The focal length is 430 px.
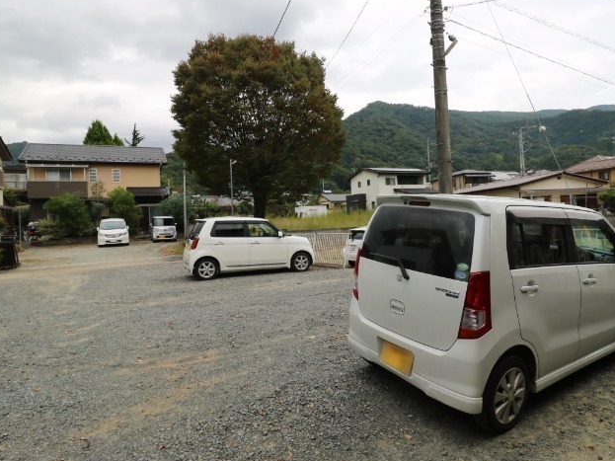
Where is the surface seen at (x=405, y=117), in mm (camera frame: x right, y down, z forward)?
(14479, -16653, 61036)

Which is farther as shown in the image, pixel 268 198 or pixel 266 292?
pixel 268 198

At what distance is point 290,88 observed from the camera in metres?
19.8

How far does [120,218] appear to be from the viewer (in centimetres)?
2761

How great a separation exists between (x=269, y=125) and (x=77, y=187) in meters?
19.1

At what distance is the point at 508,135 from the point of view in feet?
174

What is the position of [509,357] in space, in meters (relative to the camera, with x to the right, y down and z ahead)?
(1.36, 0.85, 2.79)

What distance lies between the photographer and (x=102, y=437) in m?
3.08

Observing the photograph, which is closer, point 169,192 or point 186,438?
point 186,438

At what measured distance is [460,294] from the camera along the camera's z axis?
268cm

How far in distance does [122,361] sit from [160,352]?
1.23ft

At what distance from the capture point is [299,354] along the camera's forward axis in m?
4.48

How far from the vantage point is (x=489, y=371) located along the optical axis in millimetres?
2652

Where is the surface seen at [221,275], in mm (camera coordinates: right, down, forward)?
(-2124, 1119, 10978)

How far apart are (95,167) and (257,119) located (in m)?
19.8

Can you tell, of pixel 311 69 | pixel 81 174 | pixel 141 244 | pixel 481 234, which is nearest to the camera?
pixel 481 234

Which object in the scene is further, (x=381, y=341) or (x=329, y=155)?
(x=329, y=155)

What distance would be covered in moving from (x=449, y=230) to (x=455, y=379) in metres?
0.97

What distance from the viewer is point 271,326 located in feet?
18.6

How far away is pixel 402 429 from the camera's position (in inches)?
117

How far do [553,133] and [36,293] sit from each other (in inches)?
2530

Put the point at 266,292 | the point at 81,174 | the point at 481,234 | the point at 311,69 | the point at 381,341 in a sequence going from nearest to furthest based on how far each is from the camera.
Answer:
the point at 481,234 → the point at 381,341 → the point at 266,292 → the point at 311,69 → the point at 81,174

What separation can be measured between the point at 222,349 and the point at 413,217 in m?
2.76
